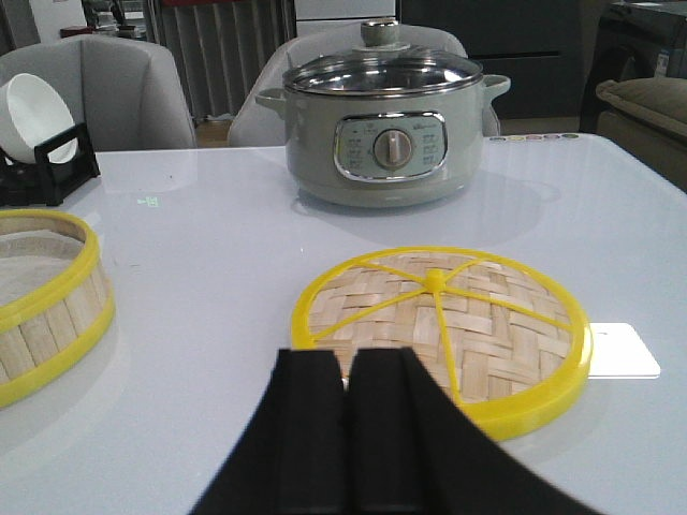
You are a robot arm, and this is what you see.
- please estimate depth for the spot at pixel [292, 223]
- 60.6 cm.
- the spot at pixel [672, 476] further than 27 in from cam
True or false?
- false
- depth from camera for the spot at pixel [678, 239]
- Looks like 53.1 cm.
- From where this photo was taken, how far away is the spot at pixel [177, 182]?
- Maybe 74.0 cm.
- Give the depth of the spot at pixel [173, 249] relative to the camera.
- Maybe 56.2 cm.
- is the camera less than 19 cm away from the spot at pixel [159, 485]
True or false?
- false
